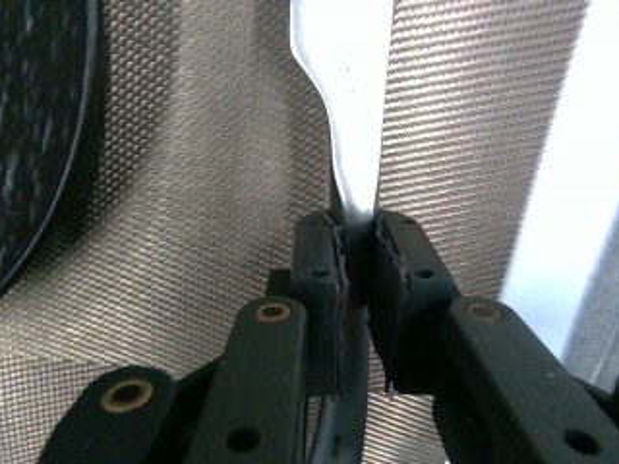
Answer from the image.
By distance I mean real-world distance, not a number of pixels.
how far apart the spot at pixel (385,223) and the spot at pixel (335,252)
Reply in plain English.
Looks like 0.014 m.
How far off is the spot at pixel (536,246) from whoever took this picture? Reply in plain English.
That's 0.134 m.
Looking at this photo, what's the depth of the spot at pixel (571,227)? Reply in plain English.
Roughly 0.132 m from the viewpoint.
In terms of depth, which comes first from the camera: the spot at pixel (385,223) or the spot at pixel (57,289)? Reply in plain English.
Looks like the spot at pixel (385,223).
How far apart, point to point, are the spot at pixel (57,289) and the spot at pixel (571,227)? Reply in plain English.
Estimated: 0.163 m.
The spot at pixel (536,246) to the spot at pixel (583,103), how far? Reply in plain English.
Looks like 0.044 m.
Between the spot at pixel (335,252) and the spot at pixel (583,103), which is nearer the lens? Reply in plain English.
The spot at pixel (335,252) is nearer the lens.
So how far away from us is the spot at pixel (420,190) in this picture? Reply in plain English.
Its depth is about 0.125 m.
